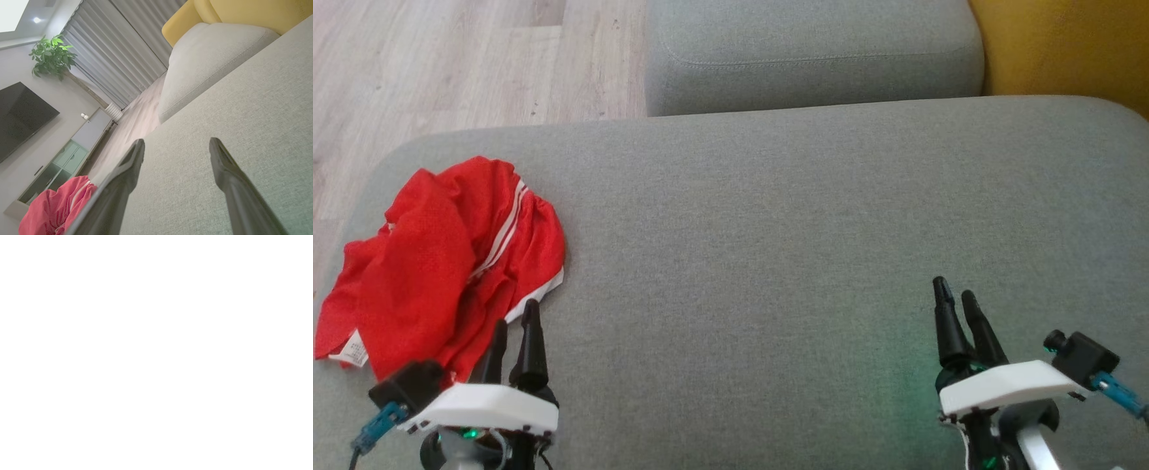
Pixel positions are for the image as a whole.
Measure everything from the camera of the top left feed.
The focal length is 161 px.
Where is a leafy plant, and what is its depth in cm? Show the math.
Position in the image: (51, 57)
Opposite edges: (35, 75), (65, 45)
Span in pixels = √((65 - 35)² + (75 - 45)²) = 42 px
Physical span ≈ 79.3 cm
Depth = focal length · physical span / span in pixels = 161 · 79.3 / 42 = 304.0 cm
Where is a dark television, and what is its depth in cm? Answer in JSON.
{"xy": [2, 120], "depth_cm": 194.6}
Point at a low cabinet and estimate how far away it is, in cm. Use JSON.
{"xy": [73, 147], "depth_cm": 226.3}
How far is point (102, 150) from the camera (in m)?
2.598
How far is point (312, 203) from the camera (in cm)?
12.7
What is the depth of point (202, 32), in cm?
129.6
